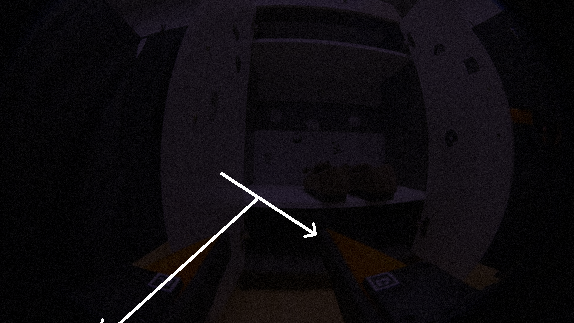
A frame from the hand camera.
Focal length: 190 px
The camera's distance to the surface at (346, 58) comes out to 54.4cm.
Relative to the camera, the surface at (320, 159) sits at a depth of 78.5cm.
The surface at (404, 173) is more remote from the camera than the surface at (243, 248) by 16.8cm.
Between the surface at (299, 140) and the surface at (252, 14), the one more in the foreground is the surface at (252, 14).
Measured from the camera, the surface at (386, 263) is 8.9cm away.
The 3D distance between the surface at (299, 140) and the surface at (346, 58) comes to 41.0cm.
